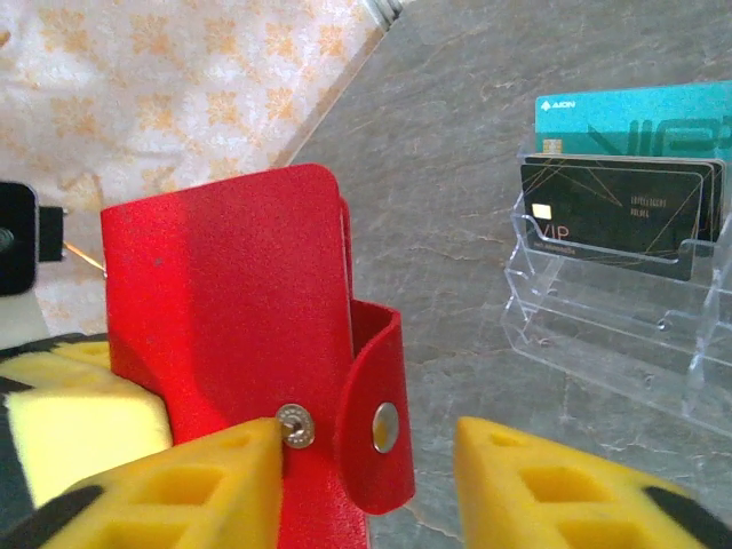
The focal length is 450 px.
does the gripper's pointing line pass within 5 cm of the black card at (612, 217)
no

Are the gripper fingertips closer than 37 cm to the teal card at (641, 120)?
yes

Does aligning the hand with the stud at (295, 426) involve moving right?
no

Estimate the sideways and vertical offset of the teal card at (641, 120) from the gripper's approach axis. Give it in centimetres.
right by 12.7 cm, up by 4.5 cm

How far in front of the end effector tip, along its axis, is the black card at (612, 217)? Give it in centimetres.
14.2 cm

